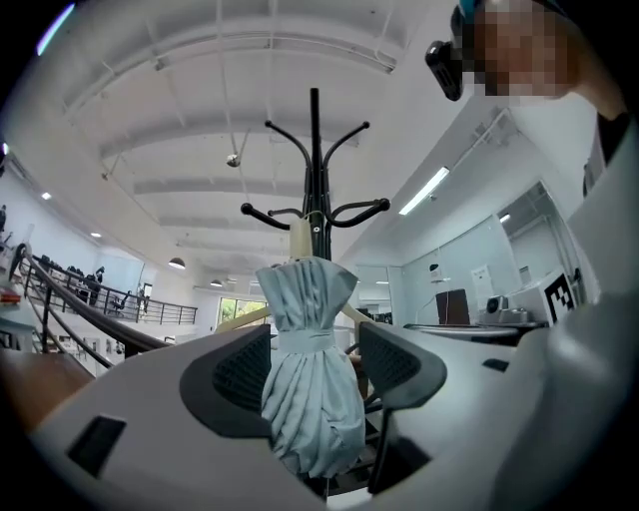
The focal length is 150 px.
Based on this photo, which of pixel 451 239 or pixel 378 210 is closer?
pixel 378 210

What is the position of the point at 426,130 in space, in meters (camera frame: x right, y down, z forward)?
(0.811, -0.923, 0.782)

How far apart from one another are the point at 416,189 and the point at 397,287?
2.85 m

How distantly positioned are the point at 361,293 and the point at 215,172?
3985 mm

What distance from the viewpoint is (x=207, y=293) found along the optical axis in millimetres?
5359

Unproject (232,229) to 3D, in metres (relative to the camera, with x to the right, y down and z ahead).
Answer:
(-2.372, -0.702, 3.848)

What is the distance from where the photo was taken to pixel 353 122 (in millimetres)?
1722

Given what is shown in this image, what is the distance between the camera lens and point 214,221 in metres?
3.64

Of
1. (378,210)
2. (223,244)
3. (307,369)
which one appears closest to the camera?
(307,369)

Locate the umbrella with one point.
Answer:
(311,400)

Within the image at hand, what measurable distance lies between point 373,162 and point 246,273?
585.6 cm

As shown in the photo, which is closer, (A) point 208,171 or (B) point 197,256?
(A) point 208,171

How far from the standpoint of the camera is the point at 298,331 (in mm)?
112

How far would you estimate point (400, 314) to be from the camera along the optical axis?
10.324 feet

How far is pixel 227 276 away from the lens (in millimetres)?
5563

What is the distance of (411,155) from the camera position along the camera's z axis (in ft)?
3.22

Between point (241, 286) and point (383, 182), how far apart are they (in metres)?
5.96

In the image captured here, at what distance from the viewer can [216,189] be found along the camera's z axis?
274.4 centimetres
